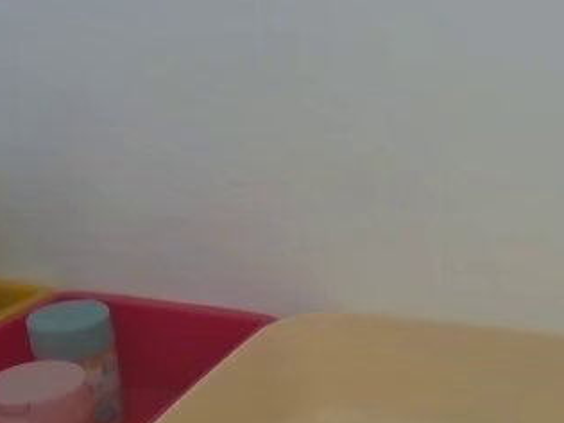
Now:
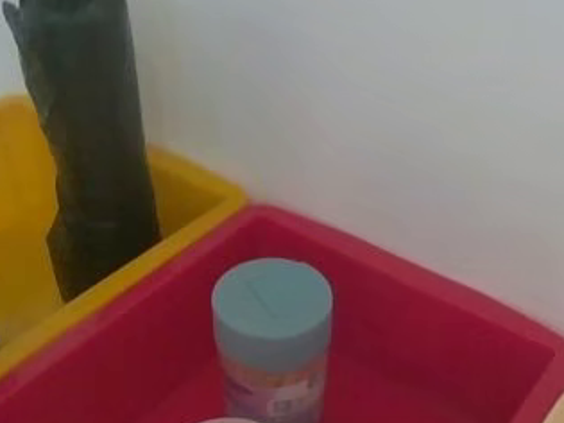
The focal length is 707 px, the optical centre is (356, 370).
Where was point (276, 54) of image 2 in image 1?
[55, 190]
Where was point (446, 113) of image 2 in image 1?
[161, 196]
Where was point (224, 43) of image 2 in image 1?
[22, 192]
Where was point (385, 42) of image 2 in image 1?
[116, 164]
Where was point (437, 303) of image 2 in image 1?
[185, 316]
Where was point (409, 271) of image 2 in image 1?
[165, 305]
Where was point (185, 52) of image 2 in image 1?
out of view
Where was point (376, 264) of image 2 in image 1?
[143, 305]
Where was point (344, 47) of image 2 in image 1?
[94, 174]
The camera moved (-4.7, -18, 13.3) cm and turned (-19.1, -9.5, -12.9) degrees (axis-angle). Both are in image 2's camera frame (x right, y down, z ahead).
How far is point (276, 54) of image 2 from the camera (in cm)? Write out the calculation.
Match in image 1: (55, 190)
Lens distortion: small
Corrected for the turn = (55, 190) rotated by (19.1, 9.5, 12.9) degrees = (227, -137)
Shift in y = -137 - 54 = -191 px
Pixels from centre = -137 - 370 = -507 px
Depth = (focal length × move down - pixels from centre × move ahead) / shift = (707 × (-18) - (-507) × 13.3) / (-191) = (-12726 - (-6743.1)) / (-191) = -5982.9 / (-191) = 31.3 cm
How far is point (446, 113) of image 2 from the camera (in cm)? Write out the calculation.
Match in image 1: (161, 196)
Lens distortion: small
Corrected for the turn = (161, 196) rotated by (19.1, 9.5, 12.9) degrees = (339, -110)
Shift in y = -110 - 113 = -223 px
Pixels from centre = -110 - 370 = -480 px
Depth = (focal length × move down - pixels from centre × move ahead) / shift = (707 × (-18) - (-480) × 13.3) / (-223) = (-12726 - (-6384)) / (-223) = -6342 / (-223) = 28.4 cm
